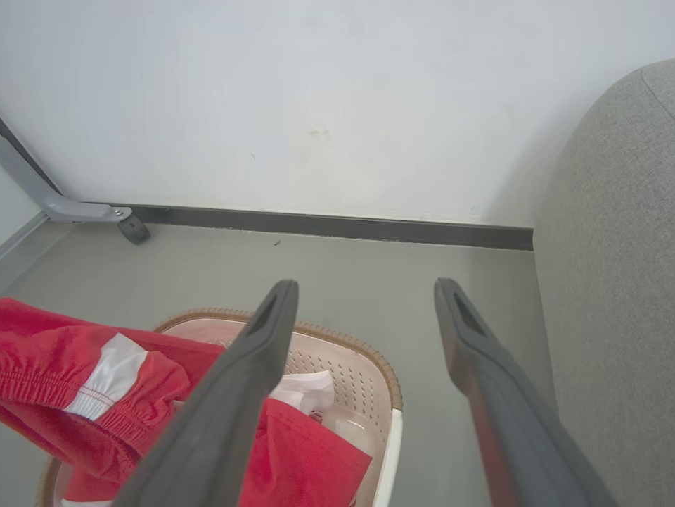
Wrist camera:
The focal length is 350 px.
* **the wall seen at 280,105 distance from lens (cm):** 53.2
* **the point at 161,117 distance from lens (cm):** 61.9
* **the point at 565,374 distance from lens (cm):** 27.4
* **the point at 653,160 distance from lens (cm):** 21.3
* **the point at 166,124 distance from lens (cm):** 62.6
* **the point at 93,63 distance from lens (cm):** 58.7
